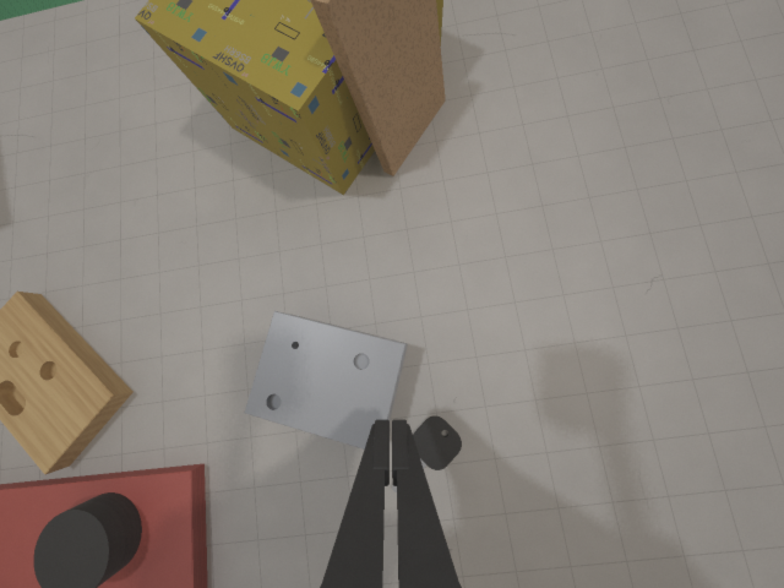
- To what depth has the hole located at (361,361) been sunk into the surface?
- 3 mm
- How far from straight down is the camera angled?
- 10°
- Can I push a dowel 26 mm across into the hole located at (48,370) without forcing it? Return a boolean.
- false
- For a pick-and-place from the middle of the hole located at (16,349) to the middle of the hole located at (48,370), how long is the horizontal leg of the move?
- 29 mm
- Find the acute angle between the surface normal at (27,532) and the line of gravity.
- 0°
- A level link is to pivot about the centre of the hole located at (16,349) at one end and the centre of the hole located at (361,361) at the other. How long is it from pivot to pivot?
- 228 mm
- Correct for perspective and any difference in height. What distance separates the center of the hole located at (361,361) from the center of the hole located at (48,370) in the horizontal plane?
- 202 mm
